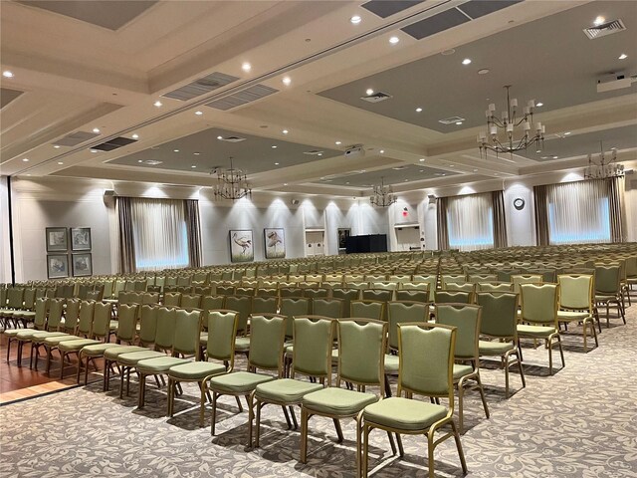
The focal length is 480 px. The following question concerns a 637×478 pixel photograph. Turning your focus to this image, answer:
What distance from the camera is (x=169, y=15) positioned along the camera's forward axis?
251 inches

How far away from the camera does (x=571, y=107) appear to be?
12.7 metres

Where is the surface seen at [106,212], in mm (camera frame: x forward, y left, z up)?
(18844, 8339, 1035)

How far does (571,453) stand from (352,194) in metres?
27.6

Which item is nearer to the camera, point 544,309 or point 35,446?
point 35,446

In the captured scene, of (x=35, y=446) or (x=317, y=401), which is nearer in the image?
(x=317, y=401)

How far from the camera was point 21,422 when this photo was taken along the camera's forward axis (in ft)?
15.7

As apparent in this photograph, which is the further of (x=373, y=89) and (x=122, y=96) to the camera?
(x=373, y=89)

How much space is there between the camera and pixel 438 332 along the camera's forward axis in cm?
342

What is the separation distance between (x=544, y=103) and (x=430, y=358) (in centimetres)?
1077

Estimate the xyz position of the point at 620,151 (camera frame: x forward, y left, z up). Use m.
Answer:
(20.73, -13.04, 3.76)

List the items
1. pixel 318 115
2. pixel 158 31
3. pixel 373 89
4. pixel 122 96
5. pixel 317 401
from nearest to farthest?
pixel 317 401 < pixel 158 31 < pixel 122 96 < pixel 373 89 < pixel 318 115

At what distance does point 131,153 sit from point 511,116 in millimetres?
11065

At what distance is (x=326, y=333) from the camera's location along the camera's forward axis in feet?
13.2

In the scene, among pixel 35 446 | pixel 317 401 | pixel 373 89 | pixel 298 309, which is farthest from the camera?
pixel 373 89

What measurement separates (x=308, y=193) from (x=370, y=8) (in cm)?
2220

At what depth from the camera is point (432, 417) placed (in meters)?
2.98

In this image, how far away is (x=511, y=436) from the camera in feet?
12.1

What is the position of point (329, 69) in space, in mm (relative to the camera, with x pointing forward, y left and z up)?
(7699, -184, 2721)

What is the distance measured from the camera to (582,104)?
1244cm

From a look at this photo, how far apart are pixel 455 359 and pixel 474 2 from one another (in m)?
4.28

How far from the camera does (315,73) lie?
7863mm

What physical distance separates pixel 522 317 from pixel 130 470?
15.1 ft
